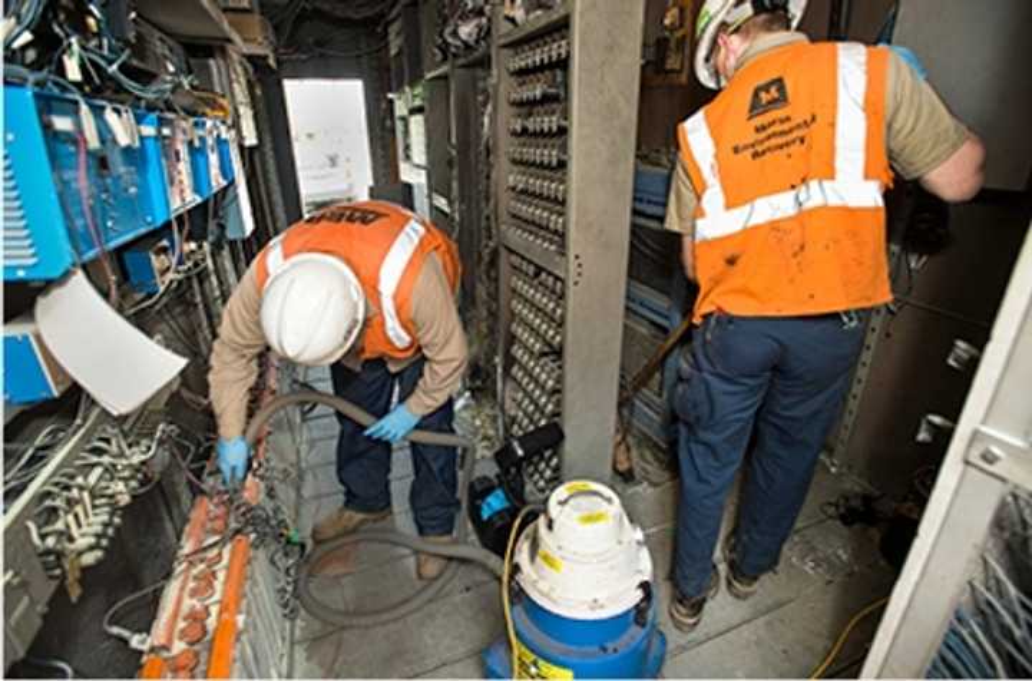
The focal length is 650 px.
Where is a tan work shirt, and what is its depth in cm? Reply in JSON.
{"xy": [903, 135], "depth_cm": 137.4}
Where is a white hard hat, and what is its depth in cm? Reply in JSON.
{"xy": [313, 308], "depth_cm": 146.1}
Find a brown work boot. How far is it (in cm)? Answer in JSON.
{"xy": [344, 522], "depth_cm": 227.4}
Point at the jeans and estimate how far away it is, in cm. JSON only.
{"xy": [760, 406], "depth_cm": 172.4}
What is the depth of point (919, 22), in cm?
186.5
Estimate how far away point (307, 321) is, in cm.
145.6
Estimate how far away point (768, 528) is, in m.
1.852
